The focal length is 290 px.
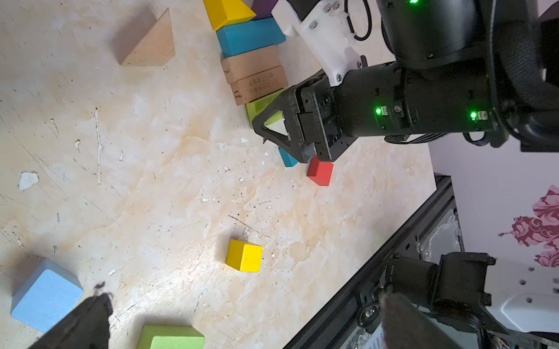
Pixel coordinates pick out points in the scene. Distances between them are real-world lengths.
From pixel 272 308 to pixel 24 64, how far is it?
32.8 centimetres

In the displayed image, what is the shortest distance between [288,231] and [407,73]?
0.711 ft

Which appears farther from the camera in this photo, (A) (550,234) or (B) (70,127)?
(A) (550,234)

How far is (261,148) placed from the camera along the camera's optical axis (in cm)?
34.2

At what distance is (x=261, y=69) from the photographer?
324 mm

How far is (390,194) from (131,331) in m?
0.451

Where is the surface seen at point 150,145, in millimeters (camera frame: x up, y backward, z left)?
(25, -249, 118)

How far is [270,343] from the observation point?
1.146ft

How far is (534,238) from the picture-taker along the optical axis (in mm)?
679

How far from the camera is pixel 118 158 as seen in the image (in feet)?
0.755

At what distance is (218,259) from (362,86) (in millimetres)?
206

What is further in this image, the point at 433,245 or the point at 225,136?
the point at 433,245

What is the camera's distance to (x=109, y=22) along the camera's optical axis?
0.223m

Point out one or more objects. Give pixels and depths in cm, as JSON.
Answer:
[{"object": "yellow wedge", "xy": [224, 4], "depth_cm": 27.3}]

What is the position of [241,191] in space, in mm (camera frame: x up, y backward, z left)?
(-16, -321, 44)

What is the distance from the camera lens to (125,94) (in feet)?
0.765

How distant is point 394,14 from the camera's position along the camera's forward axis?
186mm

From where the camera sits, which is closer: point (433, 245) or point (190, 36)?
point (190, 36)
